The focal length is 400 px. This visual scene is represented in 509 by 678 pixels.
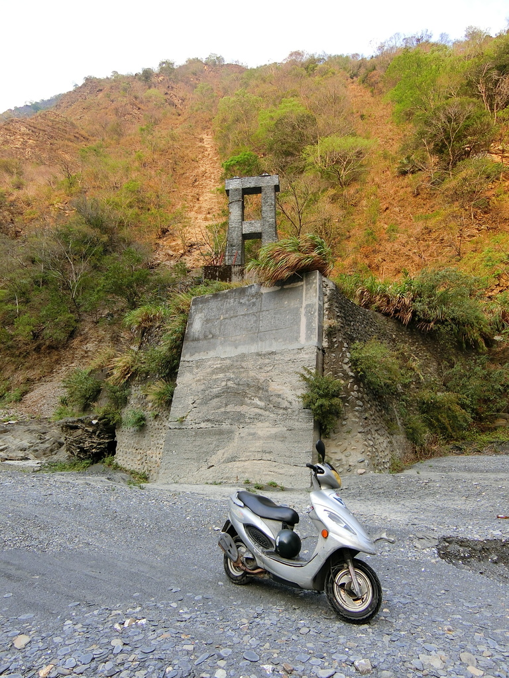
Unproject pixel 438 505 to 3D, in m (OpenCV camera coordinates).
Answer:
(2.54, 2.30, 5.48)

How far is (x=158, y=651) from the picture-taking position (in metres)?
2.22

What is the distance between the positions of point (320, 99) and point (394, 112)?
227 inches

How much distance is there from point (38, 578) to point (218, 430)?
564 centimetres

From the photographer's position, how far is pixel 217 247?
18438mm

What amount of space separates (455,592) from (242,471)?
541cm

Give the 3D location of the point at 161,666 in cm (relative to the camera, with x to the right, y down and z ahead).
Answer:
(-49, 173, 209)

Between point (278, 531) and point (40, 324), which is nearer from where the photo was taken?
point (278, 531)

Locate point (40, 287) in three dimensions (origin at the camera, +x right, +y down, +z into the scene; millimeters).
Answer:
(-10075, -2421, 18703)

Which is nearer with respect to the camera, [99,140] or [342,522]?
[342,522]

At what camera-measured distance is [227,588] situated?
10.3 feet

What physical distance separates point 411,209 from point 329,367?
11846 mm

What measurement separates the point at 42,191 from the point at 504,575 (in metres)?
30.7

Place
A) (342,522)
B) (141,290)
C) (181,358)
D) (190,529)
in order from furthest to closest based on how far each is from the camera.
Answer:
(141,290) → (181,358) → (190,529) → (342,522)

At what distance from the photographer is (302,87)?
31.7m

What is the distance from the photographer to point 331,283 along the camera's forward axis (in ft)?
29.3

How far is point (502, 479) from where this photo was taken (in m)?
6.37

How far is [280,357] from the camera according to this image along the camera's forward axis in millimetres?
8617

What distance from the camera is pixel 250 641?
2.35m

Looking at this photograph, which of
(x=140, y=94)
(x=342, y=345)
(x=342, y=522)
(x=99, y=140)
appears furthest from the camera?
(x=140, y=94)

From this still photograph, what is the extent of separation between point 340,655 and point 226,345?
24.8ft

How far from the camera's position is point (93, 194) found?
2486 cm
